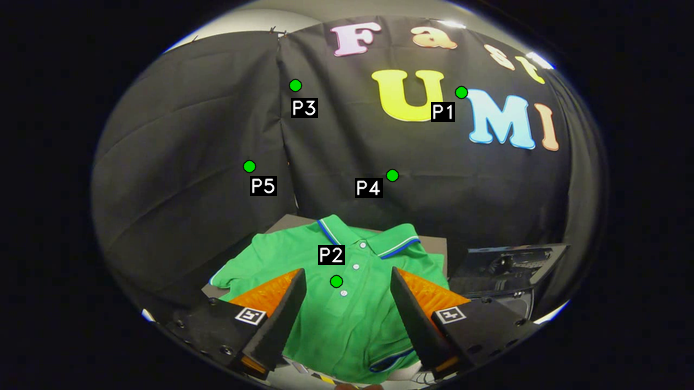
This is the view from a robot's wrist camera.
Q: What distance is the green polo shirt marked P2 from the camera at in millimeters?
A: 213mm or so.
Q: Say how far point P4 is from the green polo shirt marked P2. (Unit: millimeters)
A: My estimate is 664mm.
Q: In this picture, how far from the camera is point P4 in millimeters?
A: Roughly 787mm from the viewpoint.
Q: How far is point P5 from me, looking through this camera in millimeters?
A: 677mm or so.
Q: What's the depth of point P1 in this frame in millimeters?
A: It's roughly 513mm from the lens.
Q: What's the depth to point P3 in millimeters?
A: Approximately 640mm.
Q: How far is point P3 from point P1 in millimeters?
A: Somewhere around 771mm.
